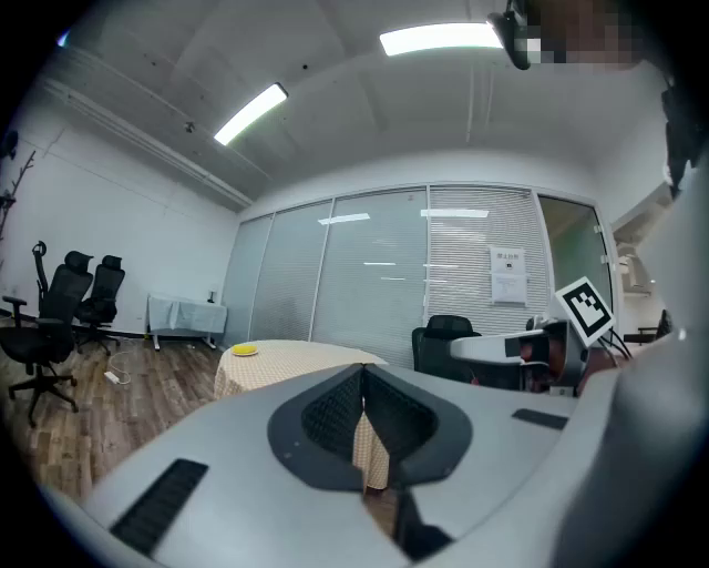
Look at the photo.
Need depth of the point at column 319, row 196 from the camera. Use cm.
Its depth is about 208.7 cm.
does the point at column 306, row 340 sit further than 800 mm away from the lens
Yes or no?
Yes
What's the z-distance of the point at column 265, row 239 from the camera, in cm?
Around 236.6 cm.
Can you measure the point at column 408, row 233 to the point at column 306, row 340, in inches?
It comes to 59.9 in.
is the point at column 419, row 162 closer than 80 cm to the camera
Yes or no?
No
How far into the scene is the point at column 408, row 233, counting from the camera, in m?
1.534 m or so.
